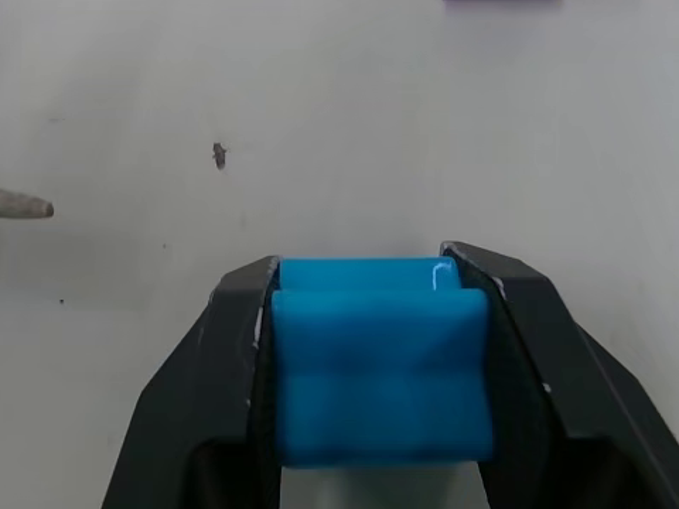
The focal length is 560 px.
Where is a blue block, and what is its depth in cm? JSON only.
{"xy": [378, 351], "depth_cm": 7.4}
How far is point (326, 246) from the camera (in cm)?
11.2
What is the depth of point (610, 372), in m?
0.062
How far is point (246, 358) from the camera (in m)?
0.064
